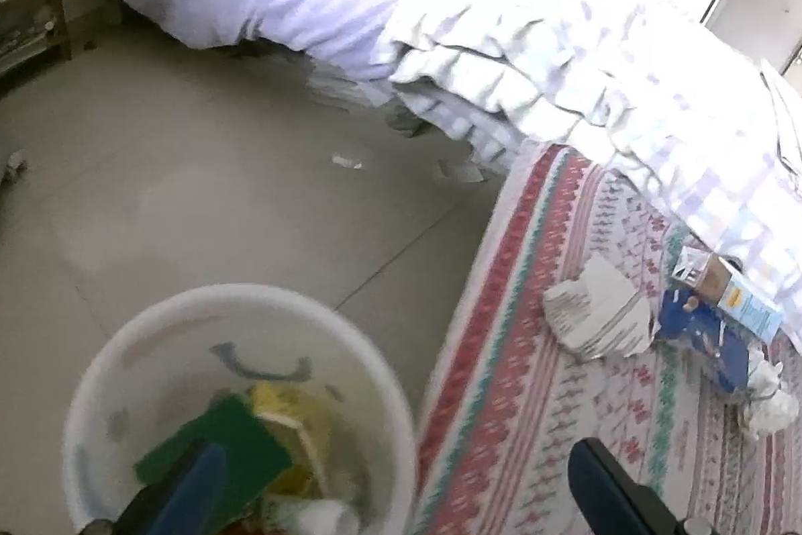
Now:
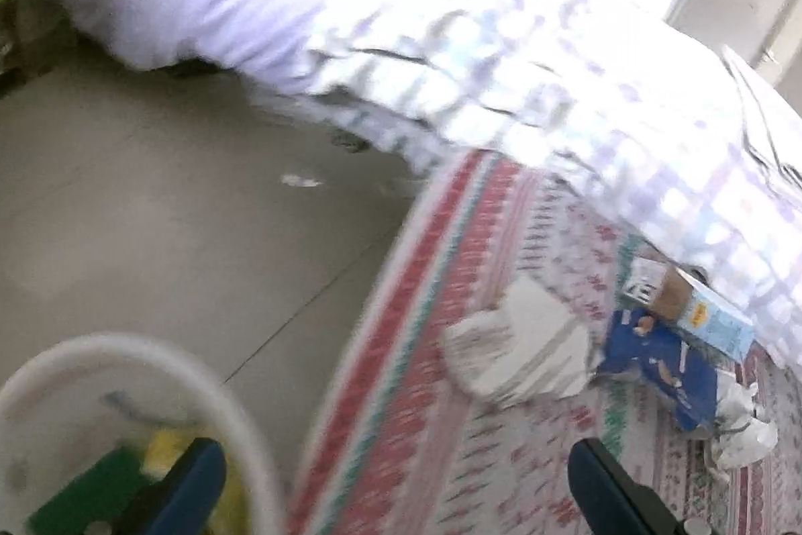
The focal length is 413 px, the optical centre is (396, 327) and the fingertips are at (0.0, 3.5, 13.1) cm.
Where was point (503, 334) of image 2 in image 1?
[584, 300]
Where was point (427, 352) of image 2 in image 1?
[526, 311]
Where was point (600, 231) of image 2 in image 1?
[653, 221]
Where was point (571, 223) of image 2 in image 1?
[630, 213]
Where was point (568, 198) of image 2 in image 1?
[627, 191]
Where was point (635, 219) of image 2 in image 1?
[684, 213]
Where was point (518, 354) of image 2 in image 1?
[596, 318]
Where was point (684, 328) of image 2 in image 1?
[722, 309]
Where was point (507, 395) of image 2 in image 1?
[590, 349]
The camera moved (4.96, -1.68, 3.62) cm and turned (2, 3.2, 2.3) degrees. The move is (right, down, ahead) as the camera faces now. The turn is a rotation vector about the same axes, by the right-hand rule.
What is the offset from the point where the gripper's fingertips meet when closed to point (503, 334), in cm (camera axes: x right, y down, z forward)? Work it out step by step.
Same point in image 1: (584, 300)
Lens distortion: too large to triangulate
Depth ≈ 21.7 cm
Right of the camera = (x − centre x) × depth / focal length = (503 − 396) × 21.7 / 413 = 5.6 cm
Down from the camera = (y − centre y) × depth / focal length = (334 − 327) × 21.7 / 413 = 0.4 cm
From the fingertips = (right, down, depth) − fingertips = (5.6, 0.4, 21.7) − (0.0, 3.5, 13.1) = (5.6, -3.1, 8.6) cm
If I closed now, would that point be between the fingertips? no
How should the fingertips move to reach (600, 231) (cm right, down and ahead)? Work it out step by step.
Same point in image 1: (653, 221)
Lens distortion: too large to triangulate
Depth ≈ 29.9 cm
Right of the camera ≈ 16.5 cm
Down from the camera ≈ -7.8 cm
From the fingertips = (right, down, depth) − fingertips = (16.5, -7.8, 29.9) − (0.0, 3.5, 13.1) = (16.5, -11.3, 16.8) cm
If I closed now, would that point be between the fingertips? no
